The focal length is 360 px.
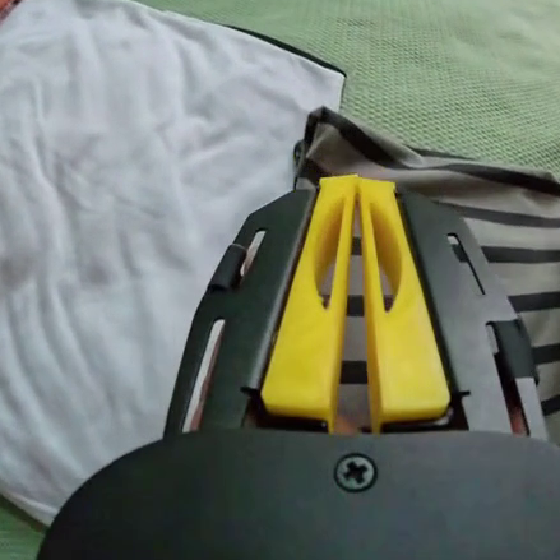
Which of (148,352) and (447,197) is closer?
(148,352)

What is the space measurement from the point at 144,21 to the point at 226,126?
5.81 inches

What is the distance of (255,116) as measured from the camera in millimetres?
283

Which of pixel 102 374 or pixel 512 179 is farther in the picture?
pixel 512 179

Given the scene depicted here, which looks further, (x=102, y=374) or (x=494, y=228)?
(x=494, y=228)

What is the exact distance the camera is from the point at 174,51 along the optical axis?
0.277m

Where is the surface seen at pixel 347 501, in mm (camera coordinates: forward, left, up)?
(52, -9, -36)

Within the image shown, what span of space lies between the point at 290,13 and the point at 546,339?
50.4 centimetres

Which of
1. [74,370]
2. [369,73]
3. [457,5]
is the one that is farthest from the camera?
[457,5]

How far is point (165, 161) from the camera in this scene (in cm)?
25.0

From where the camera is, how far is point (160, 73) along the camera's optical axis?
26.6cm

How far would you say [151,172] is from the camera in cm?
24.5

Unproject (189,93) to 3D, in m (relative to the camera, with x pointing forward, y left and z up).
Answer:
(0.269, 0.082, 0.149)

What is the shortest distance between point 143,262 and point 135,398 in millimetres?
86

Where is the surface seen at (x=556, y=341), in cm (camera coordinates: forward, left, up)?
(24.9, -23.3, -6.6)

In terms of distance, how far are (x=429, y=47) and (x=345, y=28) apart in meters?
0.123

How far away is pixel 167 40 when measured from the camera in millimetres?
278

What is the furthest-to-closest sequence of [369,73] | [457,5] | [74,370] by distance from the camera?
[457,5] > [369,73] > [74,370]

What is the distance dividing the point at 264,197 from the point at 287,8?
13.38 inches

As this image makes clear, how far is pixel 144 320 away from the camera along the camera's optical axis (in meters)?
0.228

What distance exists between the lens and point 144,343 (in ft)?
0.738

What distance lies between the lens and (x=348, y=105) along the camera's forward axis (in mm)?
343

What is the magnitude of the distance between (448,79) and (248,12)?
29.4 cm
